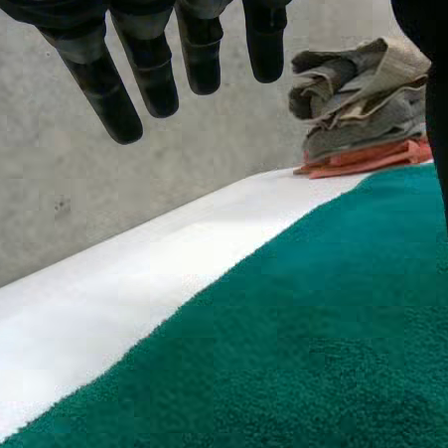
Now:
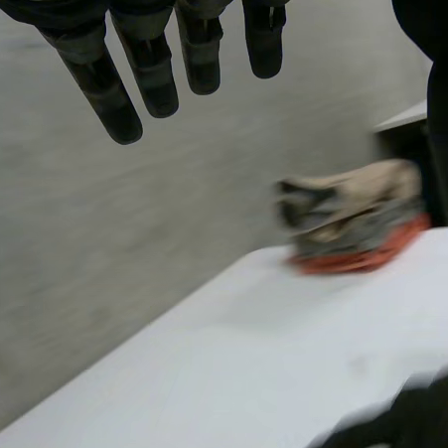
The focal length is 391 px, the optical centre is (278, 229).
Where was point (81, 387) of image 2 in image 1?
[94, 253]
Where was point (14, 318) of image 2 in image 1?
[17, 160]
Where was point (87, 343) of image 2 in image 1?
[104, 212]
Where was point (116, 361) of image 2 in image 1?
[137, 233]
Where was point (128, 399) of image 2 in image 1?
[149, 255]
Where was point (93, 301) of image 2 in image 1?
[114, 165]
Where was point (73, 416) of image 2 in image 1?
[79, 273]
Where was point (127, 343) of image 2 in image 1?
[151, 221]
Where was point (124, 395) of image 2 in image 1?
[145, 253]
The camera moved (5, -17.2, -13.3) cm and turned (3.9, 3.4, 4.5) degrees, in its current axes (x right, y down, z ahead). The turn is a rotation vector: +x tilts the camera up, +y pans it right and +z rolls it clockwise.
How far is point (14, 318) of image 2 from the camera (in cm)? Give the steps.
In image 1: (17, 160)
Lens distortion: small
Without the rotation = (17, 160) rotated by (-3.9, -3.4, -4.5) degrees = (-19, 207)
Disparity in y = 207 - 318 = -111 px
Pixels from centre = 207 - 229 = -22 px
Depth = (focal length · move down - pixels from centre · move ahead) / disparity = (391 · (-17.2) - (-22) · (-13.3)) / (-111) = (-6725.2 - 292.6) / (-111) = -7017.8 / (-111) = 63.2 cm
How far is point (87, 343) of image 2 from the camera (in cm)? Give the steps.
In image 1: (104, 212)
Lens distortion: small
Without the rotation = (104, 212) rotated by (-3.9, -3.4, -4.5) degrees = (76, 254)
Disparity in y = 254 - 343 = -89 px
Pixels from centre = 254 - 229 = 25 px
Depth = (focal length · move down - pixels from centre · move ahead) / disparity = (391 · (-17.2) - 25 · (-13.3)) / (-89) = (-6725.2 - (-332.5)) / (-89) = -6392.7 / (-89) = 71.8 cm
